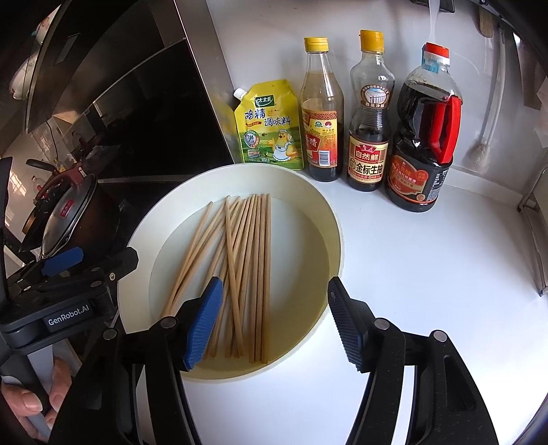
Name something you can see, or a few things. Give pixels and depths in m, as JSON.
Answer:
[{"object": "white counter", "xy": [428, 274], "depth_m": 0.230}]

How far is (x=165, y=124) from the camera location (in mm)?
338

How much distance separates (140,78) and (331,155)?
0.385 meters

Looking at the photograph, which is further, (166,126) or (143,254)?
(166,126)

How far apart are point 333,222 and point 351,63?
256 millimetres

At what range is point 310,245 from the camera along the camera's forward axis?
10.47 inches

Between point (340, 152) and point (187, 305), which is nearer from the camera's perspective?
point (187, 305)

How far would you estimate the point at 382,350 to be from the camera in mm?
56

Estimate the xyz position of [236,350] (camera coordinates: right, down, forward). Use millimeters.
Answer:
(-42, 128, 203)

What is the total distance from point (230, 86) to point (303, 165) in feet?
0.697

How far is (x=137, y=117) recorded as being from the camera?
1.105ft

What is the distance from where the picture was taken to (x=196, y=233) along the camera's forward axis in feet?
1.006

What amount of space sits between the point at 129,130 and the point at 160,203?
28.3cm

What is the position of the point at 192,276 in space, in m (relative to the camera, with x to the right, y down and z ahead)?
(-0.113, 0.059, 0.269)

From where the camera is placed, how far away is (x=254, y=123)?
0.353 m

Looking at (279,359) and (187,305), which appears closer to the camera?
(187,305)

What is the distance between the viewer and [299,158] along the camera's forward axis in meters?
0.377

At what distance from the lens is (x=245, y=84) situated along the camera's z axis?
0.312m
